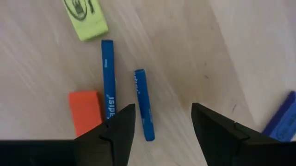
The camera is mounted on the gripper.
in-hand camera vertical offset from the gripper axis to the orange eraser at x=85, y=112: 0.2 centimetres down
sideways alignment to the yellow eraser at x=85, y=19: 5.2 centimetres left
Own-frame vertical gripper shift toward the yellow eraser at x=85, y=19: up
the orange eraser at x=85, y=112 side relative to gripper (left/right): left
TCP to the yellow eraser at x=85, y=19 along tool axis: 1.0 centimetres
